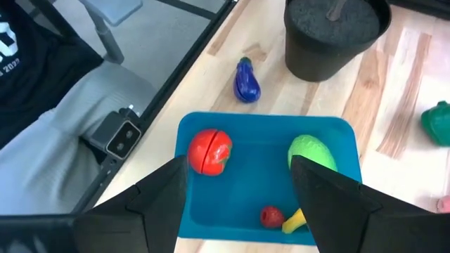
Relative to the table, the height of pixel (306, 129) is 4.2 cm.
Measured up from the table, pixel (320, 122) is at 5.8 cm.
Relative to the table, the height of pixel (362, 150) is 0.0 cm.
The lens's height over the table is 29.2 cm.
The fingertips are 18.4 cm off the table.
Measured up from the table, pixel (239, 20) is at 0.0 cm.
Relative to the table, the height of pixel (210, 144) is 5.4 cm.
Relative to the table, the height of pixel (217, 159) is 4.8 cm.
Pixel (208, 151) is 5.3 cm above the table.
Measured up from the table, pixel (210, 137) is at 5.5 cm.
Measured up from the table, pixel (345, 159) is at 5.1 cm.
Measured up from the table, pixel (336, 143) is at 4.3 cm.
